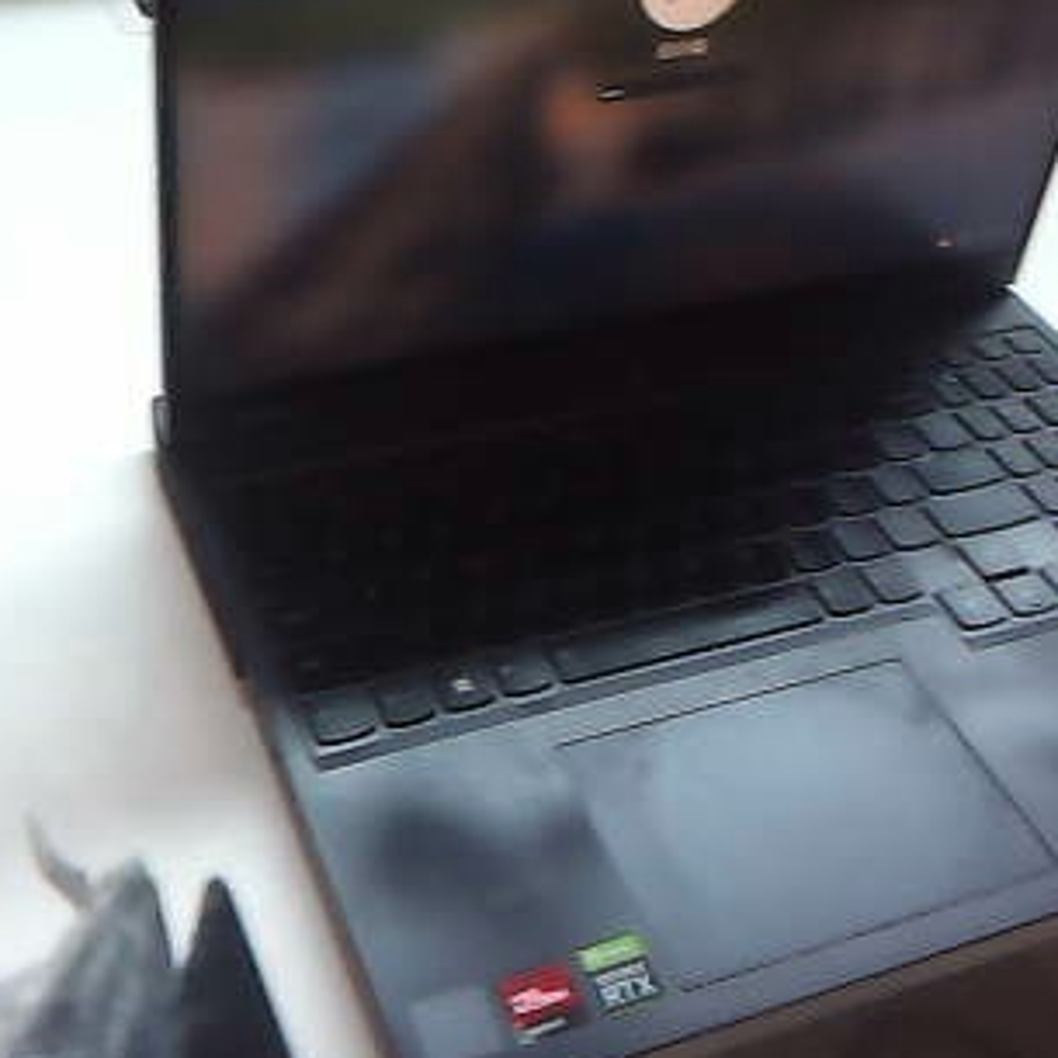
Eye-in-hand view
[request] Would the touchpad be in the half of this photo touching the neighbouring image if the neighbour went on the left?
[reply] no
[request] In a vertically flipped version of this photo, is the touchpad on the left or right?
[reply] right
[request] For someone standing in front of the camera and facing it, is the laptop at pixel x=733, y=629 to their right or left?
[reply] left
